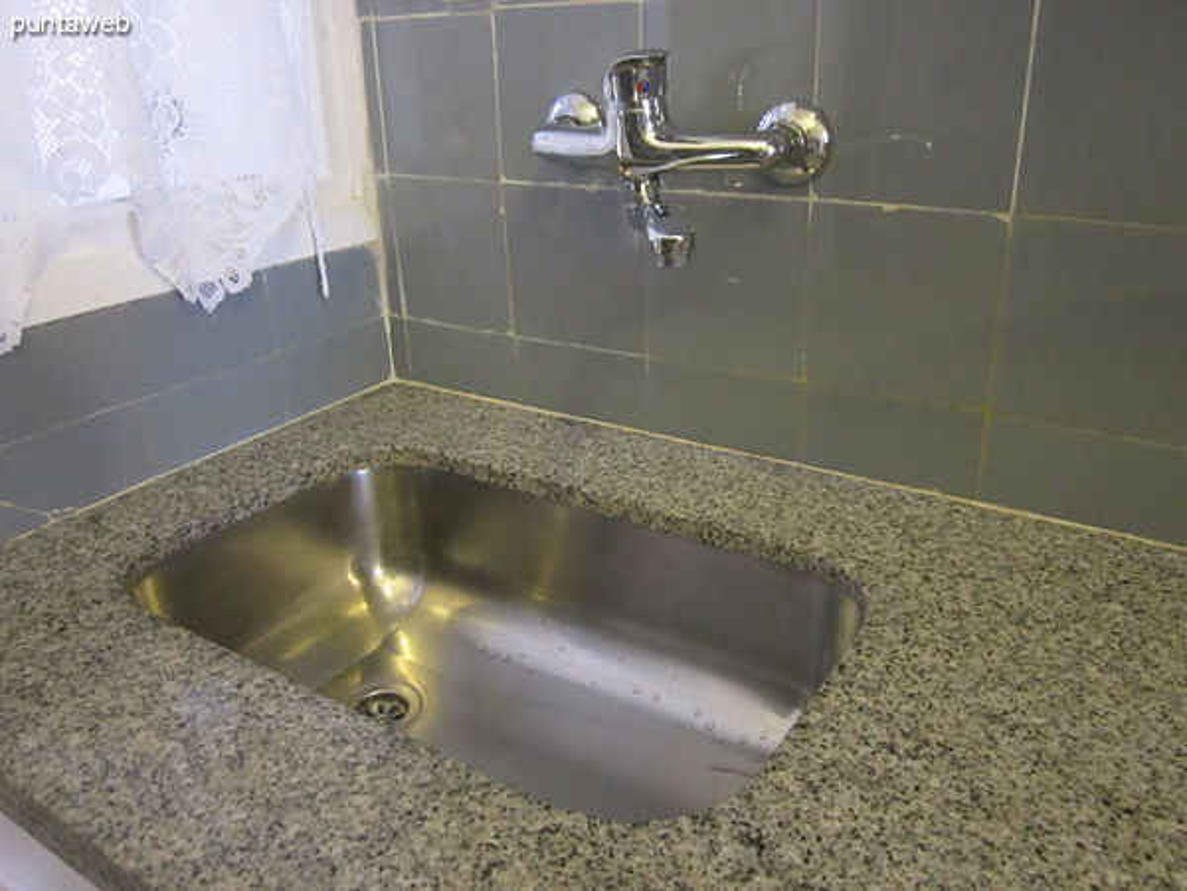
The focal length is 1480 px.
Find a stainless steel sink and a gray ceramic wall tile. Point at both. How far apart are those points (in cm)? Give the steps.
Stainless steel sink: at (519, 634), depth ≈ 108.5 cm
Gray ceramic wall tile: at (903, 301), depth ≈ 97.8 cm
Gap in the image plane ≈ 34.9 cm
Depth gap = 108.5 − 97.8 = 10.7 cm
Straight-line distance = √(gap in the image plane² + depth gap²) = √(34.9² + 10.7²) = 36.5 cm
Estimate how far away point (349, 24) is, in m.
1.139
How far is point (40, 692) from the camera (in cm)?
83.9
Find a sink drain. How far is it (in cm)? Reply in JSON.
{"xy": [388, 703], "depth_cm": 104.3}
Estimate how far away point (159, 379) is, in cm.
105.6
